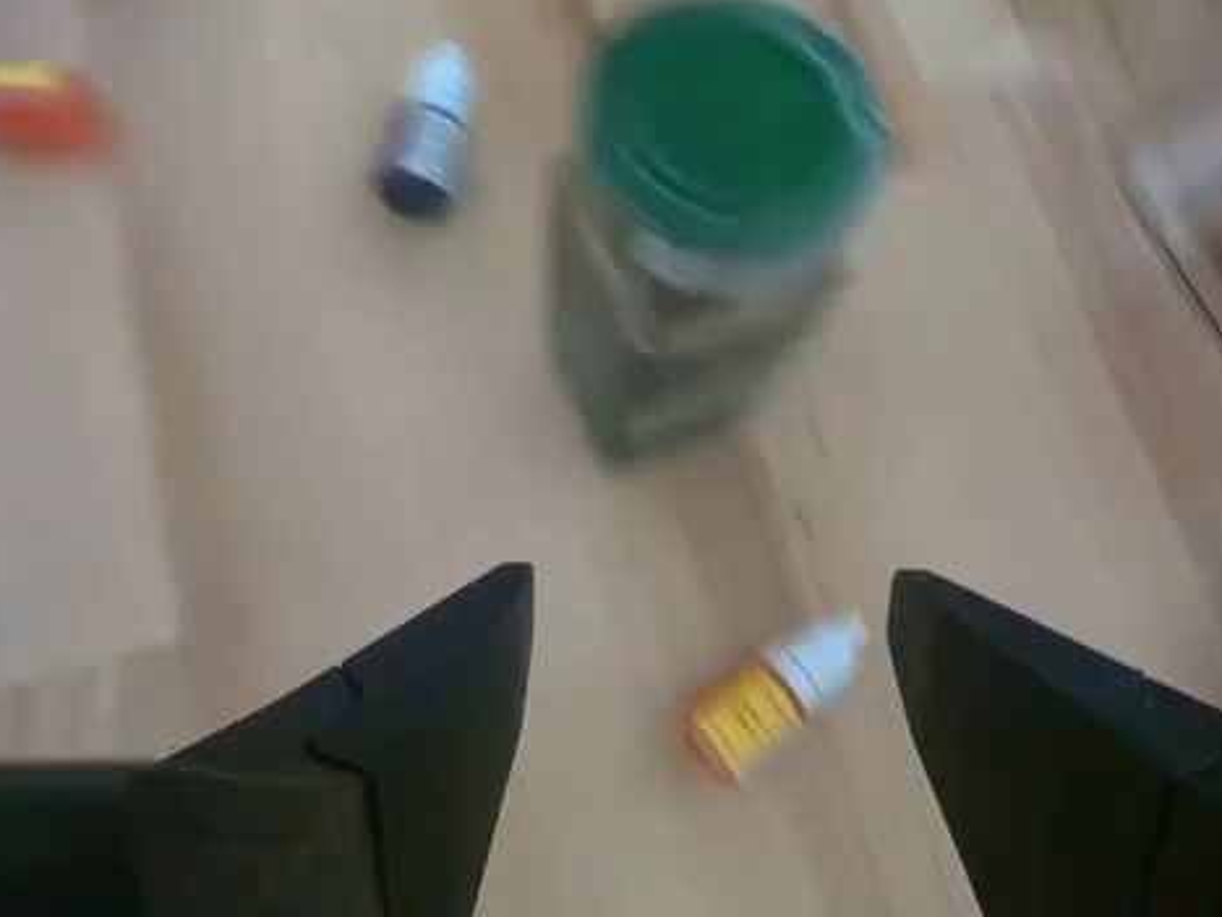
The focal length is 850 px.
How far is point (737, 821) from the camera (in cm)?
19.4
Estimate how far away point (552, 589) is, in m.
0.20
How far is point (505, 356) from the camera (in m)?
0.22
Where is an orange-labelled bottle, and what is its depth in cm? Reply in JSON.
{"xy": [24, 105], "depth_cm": 20.5}
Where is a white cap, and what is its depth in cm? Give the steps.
Pixel: (815, 657)
Edge pixels: (807, 627), (842, 691)
Apparent span = sqrt((842 - 807)^2 + (691 - 627)^2) = 73 px
True span: about 1.6 cm
Depth = focal length * true span / apparent span = 850 * 1.6 / 73 = 18.6 cm
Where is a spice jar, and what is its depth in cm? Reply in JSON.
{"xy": [721, 171], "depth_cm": 11.7}
